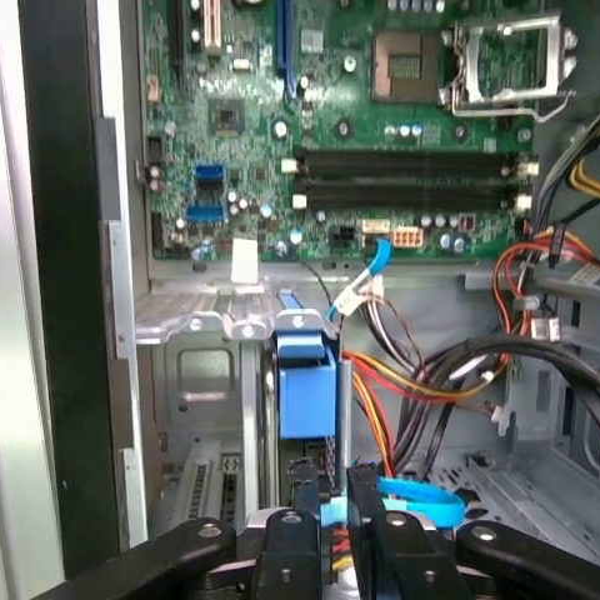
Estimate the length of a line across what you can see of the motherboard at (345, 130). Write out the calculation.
Actual span ≈ 24.7 cm
Endpoints: (146, 130), (533, 130)
Span in pixels = 533 - 146 = 387 px
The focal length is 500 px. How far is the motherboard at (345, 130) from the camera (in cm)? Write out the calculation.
Depth = focal length * actual span / span in pixels = 500 * 24.7 / 387 = 31.9 cm
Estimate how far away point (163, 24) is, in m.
0.290
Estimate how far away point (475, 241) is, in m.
0.330
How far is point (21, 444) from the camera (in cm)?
33.4
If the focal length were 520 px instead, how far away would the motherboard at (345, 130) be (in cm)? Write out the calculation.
Depth = focal length * actual span / span in pixels = 520 * 24.7 / 387 = 33.2 cm
